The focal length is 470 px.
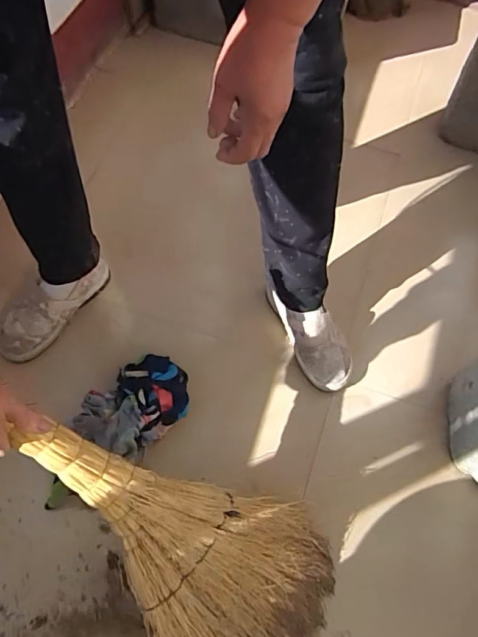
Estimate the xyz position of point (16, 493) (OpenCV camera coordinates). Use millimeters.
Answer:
(-335, 267, 660)

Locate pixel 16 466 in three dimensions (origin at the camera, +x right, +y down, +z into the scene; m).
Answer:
(-0.340, 0.231, 0.677)

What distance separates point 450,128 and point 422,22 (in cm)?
52.4

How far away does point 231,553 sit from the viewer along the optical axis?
1.850ft

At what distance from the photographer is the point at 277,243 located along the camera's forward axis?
0.72 metres

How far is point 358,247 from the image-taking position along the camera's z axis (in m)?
1.04

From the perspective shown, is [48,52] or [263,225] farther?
[263,225]

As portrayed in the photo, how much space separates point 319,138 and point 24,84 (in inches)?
13.89

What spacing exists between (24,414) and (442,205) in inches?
40.23

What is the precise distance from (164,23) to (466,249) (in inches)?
37.09

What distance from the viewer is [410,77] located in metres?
1.31

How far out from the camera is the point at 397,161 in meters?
1.26

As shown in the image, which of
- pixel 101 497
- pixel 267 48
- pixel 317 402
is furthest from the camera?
pixel 317 402

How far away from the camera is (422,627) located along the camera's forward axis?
713 mm

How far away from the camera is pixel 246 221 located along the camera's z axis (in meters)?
1.49

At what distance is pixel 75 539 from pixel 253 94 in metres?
0.60

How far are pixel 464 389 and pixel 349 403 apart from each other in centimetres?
18.5

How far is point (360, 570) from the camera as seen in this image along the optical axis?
0.83m

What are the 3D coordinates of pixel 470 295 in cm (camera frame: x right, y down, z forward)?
(54.3, -4.0, 113.0)

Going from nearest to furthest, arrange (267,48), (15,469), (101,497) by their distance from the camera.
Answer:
(267,48) → (101,497) → (15,469)

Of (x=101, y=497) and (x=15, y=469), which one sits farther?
(x=15, y=469)

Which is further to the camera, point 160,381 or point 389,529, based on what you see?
point 389,529

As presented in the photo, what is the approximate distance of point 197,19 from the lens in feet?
4.26
